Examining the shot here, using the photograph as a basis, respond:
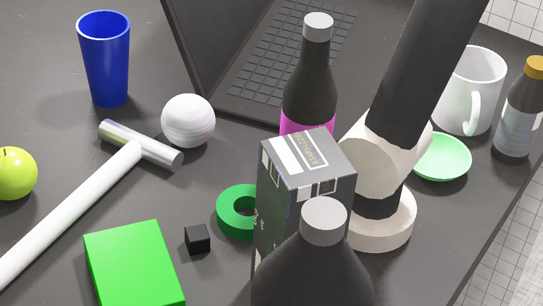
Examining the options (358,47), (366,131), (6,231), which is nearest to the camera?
(366,131)

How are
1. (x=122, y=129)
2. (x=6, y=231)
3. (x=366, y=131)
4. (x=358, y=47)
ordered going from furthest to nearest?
(x=358, y=47) > (x=122, y=129) > (x=6, y=231) > (x=366, y=131)

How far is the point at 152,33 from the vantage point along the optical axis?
1220mm

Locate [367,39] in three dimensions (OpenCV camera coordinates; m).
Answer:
(0.139, -0.164, 1.218)

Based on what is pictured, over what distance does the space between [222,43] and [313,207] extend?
0.613m

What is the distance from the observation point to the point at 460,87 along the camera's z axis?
41.12 inches

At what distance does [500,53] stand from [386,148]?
0.476m

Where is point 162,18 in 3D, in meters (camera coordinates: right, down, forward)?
(-0.163, -0.200, 1.249)

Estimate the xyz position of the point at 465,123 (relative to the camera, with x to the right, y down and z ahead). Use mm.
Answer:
(248, -37, 1070)

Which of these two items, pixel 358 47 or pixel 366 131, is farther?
pixel 358 47

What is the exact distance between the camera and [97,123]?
1067mm

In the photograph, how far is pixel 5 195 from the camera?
0.932 metres

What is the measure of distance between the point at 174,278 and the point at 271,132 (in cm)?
28.5

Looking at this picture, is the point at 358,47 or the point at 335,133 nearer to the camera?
the point at 335,133

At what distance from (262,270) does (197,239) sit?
321 mm

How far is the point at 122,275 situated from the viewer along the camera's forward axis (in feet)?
2.808

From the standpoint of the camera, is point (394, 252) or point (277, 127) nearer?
point (394, 252)

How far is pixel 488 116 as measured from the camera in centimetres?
107.8

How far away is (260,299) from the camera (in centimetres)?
58.1

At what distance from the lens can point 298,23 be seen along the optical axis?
1.239m

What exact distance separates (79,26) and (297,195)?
44.5 cm

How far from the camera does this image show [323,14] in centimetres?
86.3

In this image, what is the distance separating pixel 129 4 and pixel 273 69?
10.66 inches
